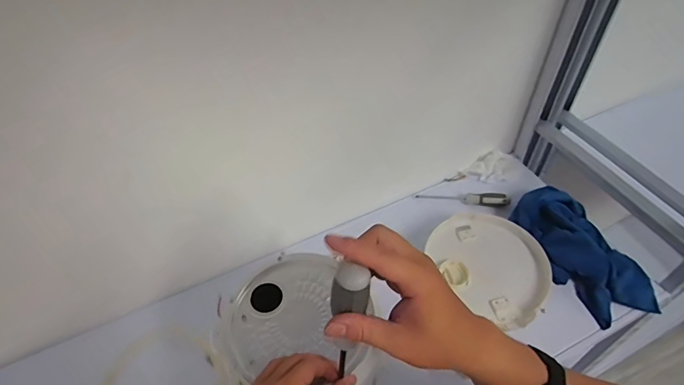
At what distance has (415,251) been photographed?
36.2cm

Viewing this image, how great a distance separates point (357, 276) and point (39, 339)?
636 millimetres

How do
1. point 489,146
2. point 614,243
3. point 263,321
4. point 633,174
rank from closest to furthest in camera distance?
point 263,321
point 633,174
point 489,146
point 614,243

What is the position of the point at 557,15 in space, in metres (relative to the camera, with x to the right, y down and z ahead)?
(0.389, -0.320, 0.781)

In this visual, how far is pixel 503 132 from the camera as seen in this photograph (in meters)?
0.954

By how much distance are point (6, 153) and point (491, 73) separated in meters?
0.870

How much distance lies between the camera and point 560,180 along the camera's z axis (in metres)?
1.693

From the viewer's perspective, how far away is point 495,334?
1.250 ft

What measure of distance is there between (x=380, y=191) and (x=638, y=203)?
50.0 cm

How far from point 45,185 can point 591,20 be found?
977 mm

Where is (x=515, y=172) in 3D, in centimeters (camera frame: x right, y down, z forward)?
(38.3, -4.4, 95.2)

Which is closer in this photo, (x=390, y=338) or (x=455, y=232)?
(x=390, y=338)

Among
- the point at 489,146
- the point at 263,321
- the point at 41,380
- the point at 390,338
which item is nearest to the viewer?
the point at 390,338

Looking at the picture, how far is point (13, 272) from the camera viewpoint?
0.669 meters

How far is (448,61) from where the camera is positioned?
913 millimetres

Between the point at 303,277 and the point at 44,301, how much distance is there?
1.466ft

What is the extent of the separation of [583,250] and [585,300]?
88mm

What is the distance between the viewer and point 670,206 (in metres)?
0.771

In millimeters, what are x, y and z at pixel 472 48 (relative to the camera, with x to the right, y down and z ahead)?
(265, -292, 879)

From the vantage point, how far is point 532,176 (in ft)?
3.153

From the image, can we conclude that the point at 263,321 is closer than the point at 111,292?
Yes

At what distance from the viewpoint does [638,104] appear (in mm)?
1104
